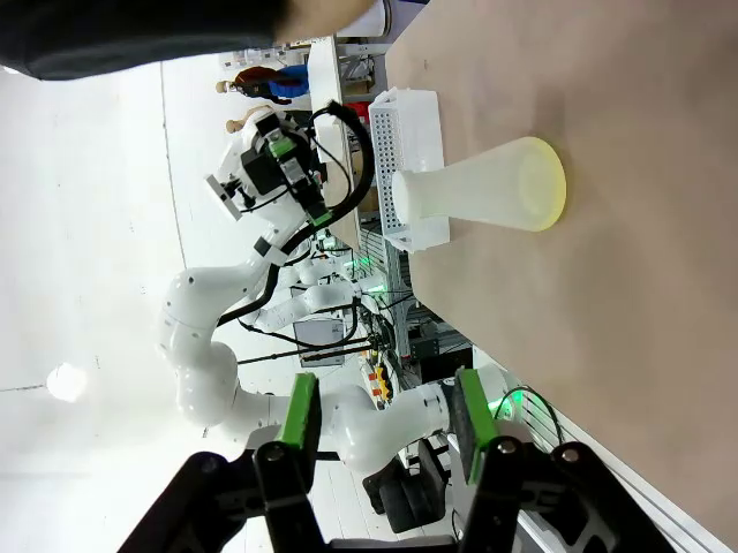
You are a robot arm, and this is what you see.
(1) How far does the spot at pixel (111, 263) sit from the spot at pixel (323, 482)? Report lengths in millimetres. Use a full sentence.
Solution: distance from the spot at pixel (323, 482) to the spot at pixel (111, 263) is roughly 3307 mm
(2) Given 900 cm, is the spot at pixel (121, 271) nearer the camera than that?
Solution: yes
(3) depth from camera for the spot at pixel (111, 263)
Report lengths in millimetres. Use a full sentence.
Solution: In camera coordinates, the spot at pixel (111, 263) has a depth of 4112 mm.
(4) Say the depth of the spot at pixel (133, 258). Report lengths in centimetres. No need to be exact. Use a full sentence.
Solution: Along the camera's viewing axis, the spot at pixel (133, 258) is 417 cm out.
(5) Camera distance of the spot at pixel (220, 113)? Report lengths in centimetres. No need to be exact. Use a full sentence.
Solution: From where the picture was taken, the spot at pixel (220, 113) is about 408 cm away.
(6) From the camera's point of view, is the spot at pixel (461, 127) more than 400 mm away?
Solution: yes
